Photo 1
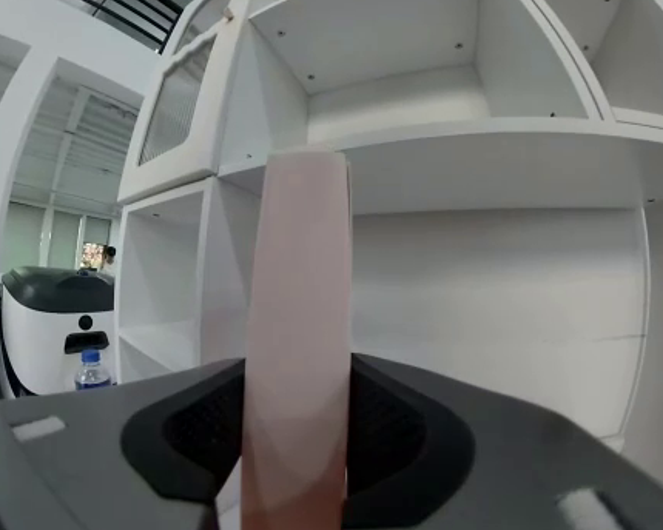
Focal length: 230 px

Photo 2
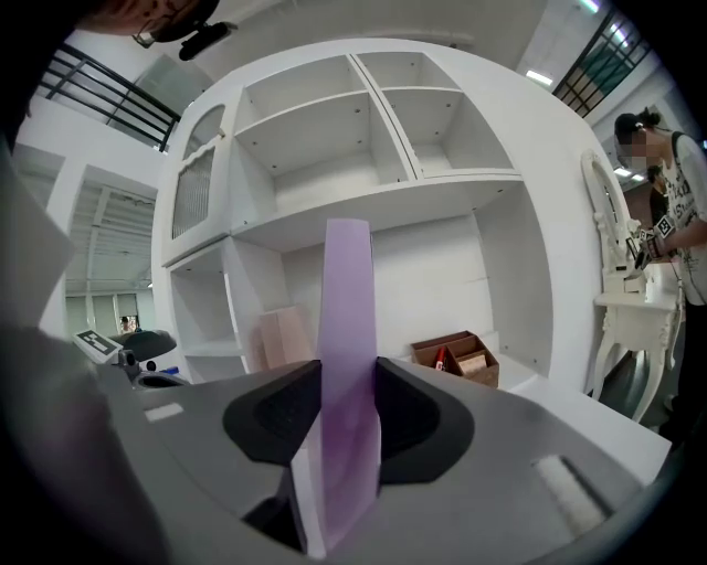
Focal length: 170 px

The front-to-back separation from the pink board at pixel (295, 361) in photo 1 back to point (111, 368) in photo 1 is 531 mm.
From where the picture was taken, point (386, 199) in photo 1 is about 341 mm away.
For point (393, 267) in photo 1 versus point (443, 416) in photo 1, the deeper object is point (393, 267) in photo 1.
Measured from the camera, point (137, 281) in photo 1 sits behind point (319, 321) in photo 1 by 284 mm.
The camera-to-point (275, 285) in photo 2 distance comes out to 465 mm.
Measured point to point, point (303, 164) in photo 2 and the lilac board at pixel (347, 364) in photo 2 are 676 mm apart.
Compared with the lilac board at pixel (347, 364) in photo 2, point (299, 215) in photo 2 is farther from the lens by 214 mm.
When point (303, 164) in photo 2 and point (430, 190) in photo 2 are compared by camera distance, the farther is point (303, 164) in photo 2.
